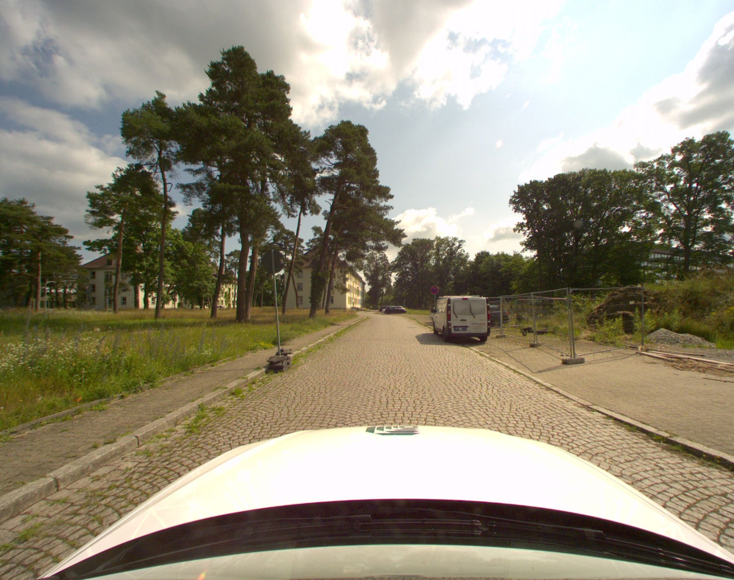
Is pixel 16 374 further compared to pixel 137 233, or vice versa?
pixel 137 233

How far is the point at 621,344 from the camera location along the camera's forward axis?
10444 millimetres

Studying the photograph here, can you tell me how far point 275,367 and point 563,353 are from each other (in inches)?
326

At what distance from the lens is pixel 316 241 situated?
79293 mm

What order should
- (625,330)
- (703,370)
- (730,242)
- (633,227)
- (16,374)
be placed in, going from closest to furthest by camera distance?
(16,374)
(703,370)
(625,330)
(730,242)
(633,227)

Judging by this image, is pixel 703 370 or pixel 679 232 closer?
pixel 703 370

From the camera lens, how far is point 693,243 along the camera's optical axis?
44.0 m

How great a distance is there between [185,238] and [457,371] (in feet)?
208

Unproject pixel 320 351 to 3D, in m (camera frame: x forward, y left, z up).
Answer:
(10.85, 1.52, -2.05)

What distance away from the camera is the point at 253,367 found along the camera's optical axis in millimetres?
7824

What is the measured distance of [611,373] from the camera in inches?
254

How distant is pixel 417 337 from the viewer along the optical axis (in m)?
14.7

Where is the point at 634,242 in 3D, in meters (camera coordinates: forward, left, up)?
(54.02, -47.24, 8.29)

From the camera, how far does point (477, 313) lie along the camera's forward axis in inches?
517

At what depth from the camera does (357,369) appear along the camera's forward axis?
733cm

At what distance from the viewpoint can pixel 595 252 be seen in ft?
184

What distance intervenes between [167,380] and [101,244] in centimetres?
5599

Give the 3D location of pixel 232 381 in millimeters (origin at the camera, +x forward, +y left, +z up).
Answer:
(6243, 2546, -1744)

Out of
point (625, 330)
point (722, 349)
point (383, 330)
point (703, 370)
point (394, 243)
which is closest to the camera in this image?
point (703, 370)

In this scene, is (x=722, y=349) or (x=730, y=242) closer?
(x=722, y=349)

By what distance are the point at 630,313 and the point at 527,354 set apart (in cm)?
893

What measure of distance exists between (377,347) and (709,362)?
28.5 ft

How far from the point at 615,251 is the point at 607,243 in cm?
207
